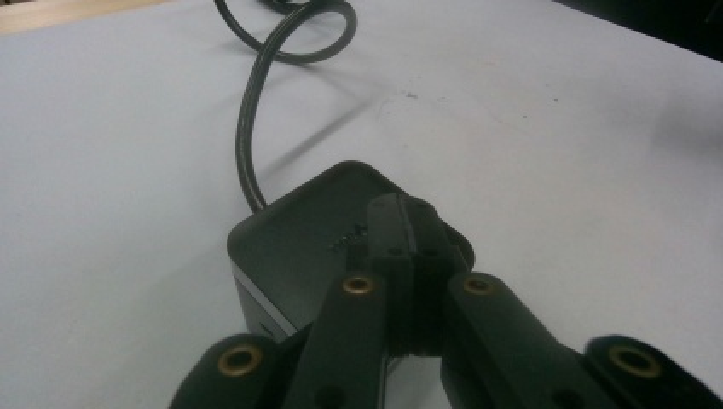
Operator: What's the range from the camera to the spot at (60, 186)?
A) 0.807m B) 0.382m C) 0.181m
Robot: C
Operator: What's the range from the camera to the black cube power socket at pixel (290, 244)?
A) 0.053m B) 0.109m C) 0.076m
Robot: B
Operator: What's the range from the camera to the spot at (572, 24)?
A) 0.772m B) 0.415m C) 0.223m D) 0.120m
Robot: B
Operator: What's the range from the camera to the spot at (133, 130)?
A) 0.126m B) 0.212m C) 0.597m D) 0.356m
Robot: B
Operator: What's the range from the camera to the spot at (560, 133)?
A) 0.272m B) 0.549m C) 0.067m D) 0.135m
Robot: A
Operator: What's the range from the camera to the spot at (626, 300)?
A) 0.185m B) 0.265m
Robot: A
